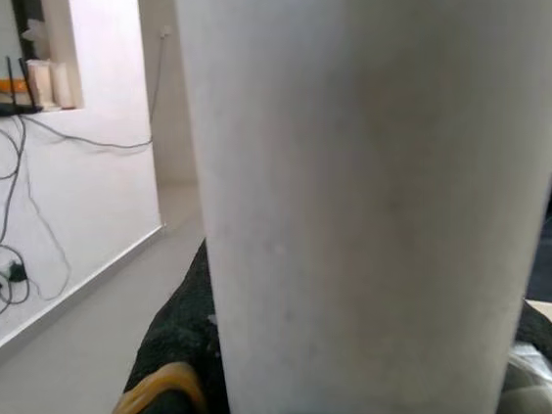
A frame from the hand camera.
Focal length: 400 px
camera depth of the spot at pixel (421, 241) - 5.1 cm
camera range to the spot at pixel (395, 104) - 4.6 cm
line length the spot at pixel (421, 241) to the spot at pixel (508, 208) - 1.3 cm
